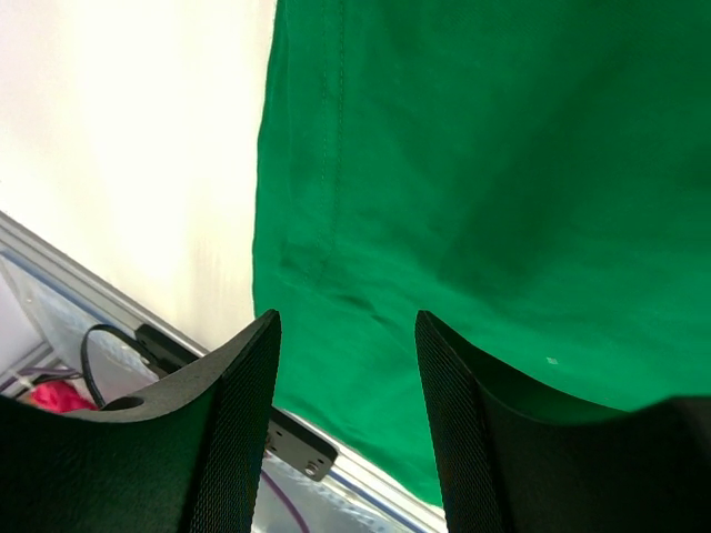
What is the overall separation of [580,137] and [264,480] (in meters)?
0.464

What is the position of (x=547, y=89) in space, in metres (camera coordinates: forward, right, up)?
(0.109, 0.048, 0.045)

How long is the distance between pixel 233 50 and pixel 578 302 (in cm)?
14.8

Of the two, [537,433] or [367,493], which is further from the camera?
[367,493]

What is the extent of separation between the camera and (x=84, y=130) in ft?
0.770

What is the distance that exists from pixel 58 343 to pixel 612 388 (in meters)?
0.601

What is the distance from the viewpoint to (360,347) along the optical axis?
0.230 meters

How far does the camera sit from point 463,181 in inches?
5.42

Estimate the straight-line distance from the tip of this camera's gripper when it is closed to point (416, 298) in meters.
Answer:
0.043

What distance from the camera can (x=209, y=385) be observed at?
85 millimetres

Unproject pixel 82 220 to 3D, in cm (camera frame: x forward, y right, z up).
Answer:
(30.5, -19.3, 3.4)

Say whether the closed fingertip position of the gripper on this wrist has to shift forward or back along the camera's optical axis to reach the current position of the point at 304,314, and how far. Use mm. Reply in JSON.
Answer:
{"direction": "forward", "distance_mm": 89}

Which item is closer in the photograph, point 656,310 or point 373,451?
point 656,310

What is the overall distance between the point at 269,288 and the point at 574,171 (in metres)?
0.166

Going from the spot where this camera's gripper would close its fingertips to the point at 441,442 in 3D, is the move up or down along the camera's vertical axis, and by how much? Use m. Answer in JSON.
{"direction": "down", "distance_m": 0.027}

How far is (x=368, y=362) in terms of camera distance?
234 mm

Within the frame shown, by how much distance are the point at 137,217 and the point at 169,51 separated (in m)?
0.125

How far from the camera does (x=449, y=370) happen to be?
4.04 inches

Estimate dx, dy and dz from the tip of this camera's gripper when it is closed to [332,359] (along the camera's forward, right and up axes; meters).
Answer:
(0.105, -0.011, -0.034)

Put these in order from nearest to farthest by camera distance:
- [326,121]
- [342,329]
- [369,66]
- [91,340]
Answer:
1. [369,66]
2. [326,121]
3. [342,329]
4. [91,340]

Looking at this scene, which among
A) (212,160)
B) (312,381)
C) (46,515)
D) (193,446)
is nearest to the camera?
(46,515)

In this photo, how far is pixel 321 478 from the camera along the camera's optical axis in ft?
1.250

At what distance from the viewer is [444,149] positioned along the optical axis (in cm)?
13.4

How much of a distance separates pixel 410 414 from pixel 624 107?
19.4 cm

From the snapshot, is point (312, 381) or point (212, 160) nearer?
point (212, 160)

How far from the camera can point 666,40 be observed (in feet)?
0.299

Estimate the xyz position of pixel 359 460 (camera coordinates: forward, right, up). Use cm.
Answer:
(33.5, 0.2, -14.8)
